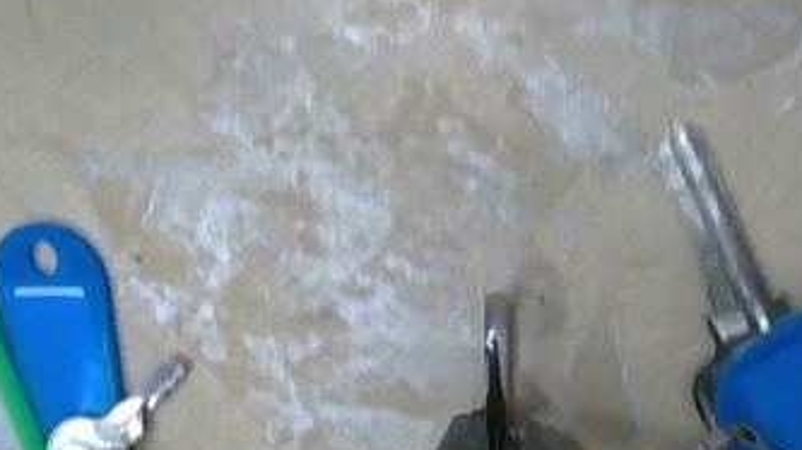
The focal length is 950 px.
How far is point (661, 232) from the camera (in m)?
0.140
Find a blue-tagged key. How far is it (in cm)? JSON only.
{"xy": [49, 282], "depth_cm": 16.2}
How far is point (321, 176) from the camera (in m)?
0.149
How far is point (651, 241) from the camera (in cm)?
14.1
